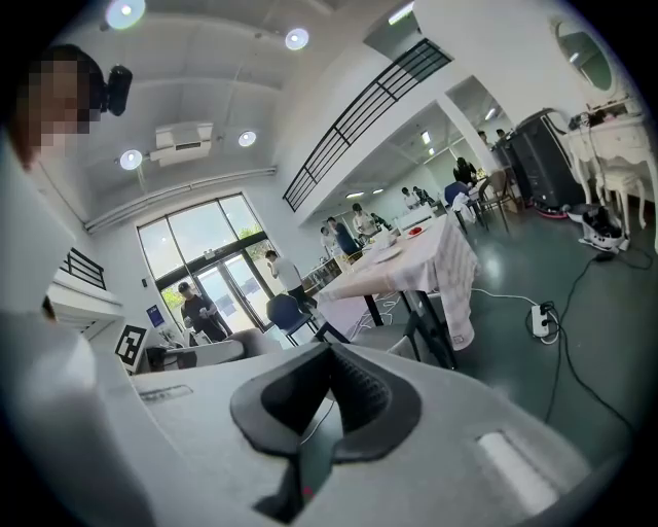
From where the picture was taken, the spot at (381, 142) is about 2.81 m away.
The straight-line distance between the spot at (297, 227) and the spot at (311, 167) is 2.01 m.
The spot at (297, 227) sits 5.20 m from the camera.
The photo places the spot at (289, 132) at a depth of 3.90 m.
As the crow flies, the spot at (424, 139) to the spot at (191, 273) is 7.05 m.
